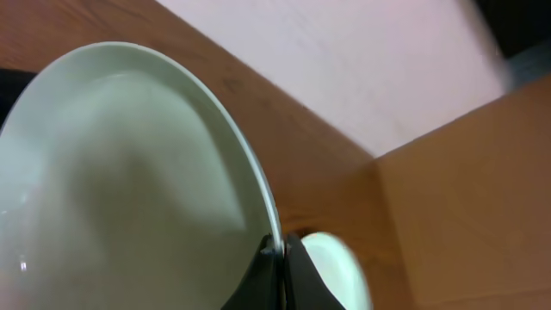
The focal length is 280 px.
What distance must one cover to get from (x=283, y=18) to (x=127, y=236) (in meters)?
0.491

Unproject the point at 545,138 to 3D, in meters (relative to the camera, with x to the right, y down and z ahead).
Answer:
(0.599, -0.034, 0.610)

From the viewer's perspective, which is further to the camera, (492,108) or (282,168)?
(492,108)

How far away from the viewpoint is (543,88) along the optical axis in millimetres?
656

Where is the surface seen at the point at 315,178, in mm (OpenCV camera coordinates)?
(91, 53, 598)

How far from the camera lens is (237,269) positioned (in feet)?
0.370

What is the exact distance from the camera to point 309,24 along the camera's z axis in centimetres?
53.4

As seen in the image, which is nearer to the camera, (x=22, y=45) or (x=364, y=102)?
(x=22, y=45)

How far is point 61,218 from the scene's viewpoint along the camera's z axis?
6.00 inches

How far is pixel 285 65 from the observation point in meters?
0.607

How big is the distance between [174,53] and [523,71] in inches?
32.91

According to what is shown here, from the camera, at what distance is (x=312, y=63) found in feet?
1.992

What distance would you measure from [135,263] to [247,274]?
0.322 feet

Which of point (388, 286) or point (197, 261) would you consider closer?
point (197, 261)

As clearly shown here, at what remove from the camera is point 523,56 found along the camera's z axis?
0.706 meters

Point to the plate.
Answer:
(129, 180)

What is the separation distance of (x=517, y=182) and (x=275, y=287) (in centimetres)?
76.5

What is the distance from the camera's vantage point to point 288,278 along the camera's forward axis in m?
0.065
